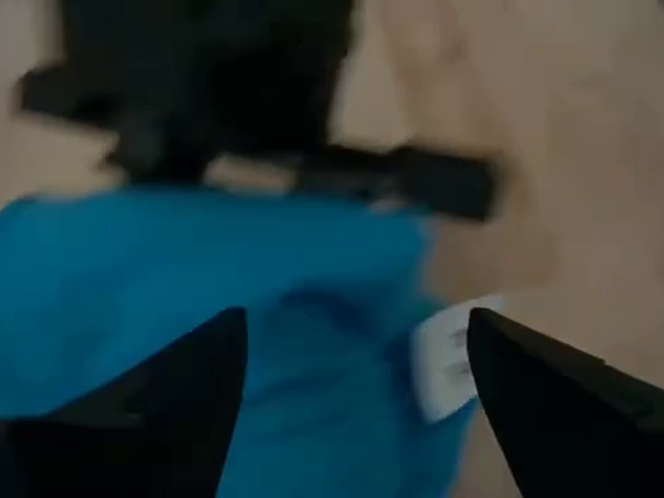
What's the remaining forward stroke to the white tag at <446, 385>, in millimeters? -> about 60 millimeters
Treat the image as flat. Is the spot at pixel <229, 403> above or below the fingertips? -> below
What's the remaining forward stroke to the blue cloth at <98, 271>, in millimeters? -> about 26 millimeters
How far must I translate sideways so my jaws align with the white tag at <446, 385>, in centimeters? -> 3.8 centimeters right
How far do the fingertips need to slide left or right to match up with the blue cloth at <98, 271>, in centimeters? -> 7.8 centimeters left
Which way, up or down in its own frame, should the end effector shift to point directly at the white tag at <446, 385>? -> down
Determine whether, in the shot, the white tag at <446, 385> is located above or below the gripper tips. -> below
